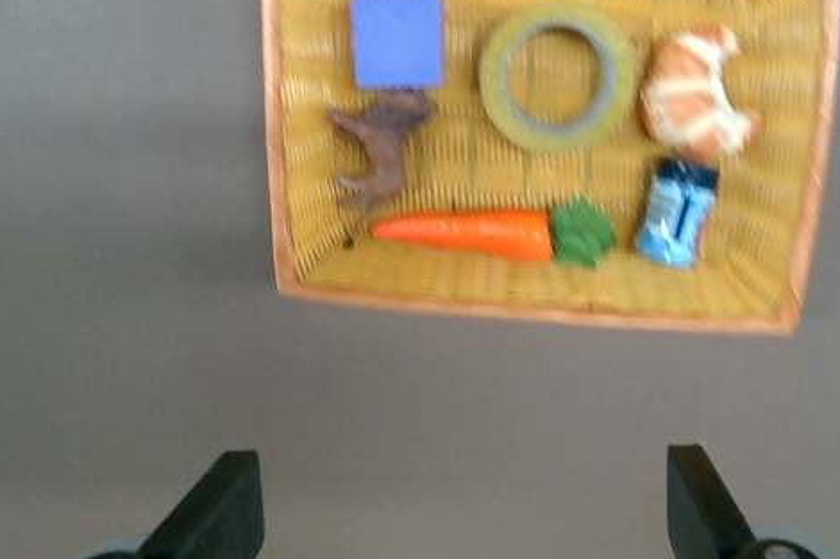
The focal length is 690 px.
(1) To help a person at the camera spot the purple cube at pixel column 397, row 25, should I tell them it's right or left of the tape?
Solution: left
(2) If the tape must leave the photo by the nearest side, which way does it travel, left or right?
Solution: right
